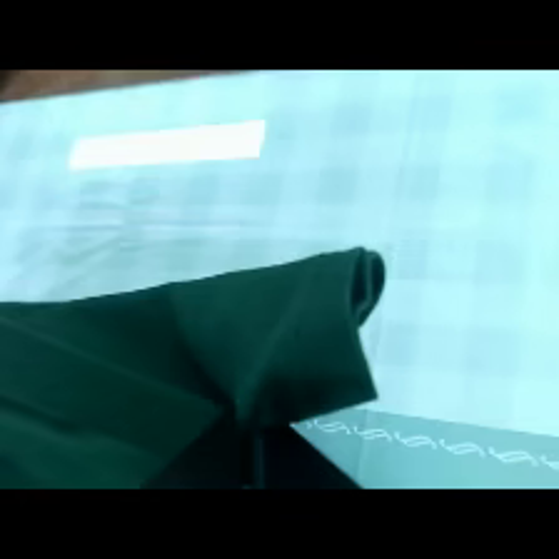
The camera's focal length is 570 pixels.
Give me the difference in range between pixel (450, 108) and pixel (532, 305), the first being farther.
0.096 meters.
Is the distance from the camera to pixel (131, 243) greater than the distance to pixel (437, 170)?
Yes.
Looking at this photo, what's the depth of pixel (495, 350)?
0.463 meters.
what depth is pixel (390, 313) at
0.510 meters.
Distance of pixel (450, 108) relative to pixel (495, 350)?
0.248 meters.
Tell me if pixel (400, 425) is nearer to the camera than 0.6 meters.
Yes.
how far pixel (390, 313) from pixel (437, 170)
0.145 meters.
